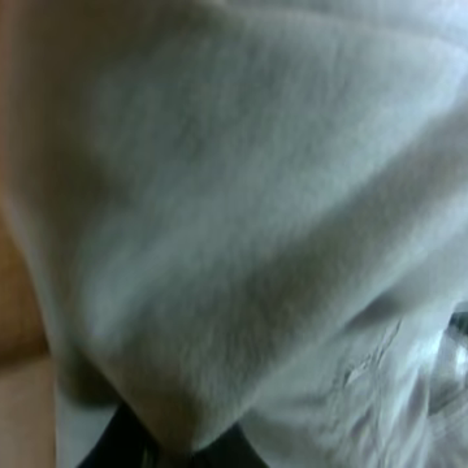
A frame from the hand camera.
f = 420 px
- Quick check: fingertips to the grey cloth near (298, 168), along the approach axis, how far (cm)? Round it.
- 5 cm
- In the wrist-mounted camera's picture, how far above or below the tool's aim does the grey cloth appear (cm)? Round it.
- up 4 cm
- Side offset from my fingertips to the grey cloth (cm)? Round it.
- right 4 cm
